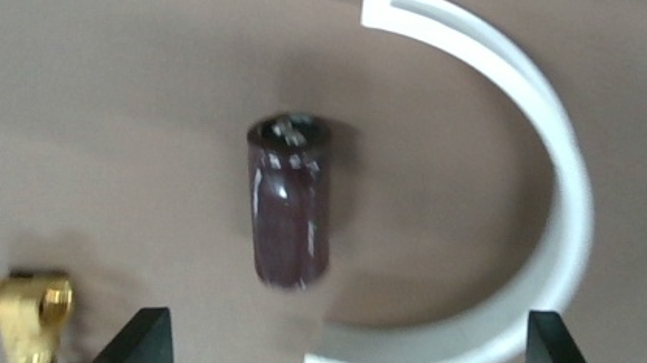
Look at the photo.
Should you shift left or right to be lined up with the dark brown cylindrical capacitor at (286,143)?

Left!

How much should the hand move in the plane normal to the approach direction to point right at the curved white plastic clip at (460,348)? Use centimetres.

It's 4.0 centimetres right and 3.9 centimetres down.

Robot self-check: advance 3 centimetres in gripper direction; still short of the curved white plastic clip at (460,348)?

Yes.

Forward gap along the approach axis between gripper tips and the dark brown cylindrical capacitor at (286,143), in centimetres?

Approx. 5.1 centimetres.

